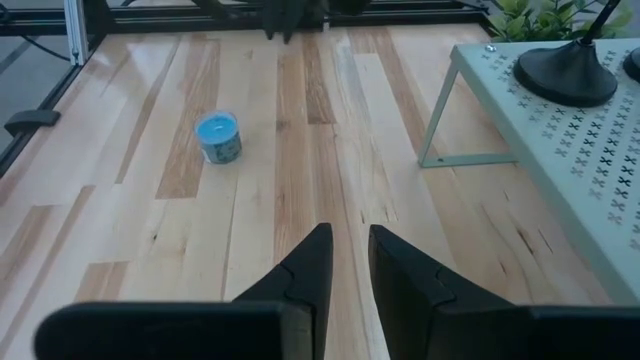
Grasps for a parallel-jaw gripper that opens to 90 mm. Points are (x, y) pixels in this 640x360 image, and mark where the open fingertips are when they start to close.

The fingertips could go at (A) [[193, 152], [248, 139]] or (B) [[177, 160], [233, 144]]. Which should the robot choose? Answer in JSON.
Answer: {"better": "A", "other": "finger_hits_object"}

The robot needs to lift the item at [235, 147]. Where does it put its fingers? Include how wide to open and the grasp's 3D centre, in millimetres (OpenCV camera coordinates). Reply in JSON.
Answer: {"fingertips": [[191, 152], [249, 137]], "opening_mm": 70, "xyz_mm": [-122, -45, 398]}

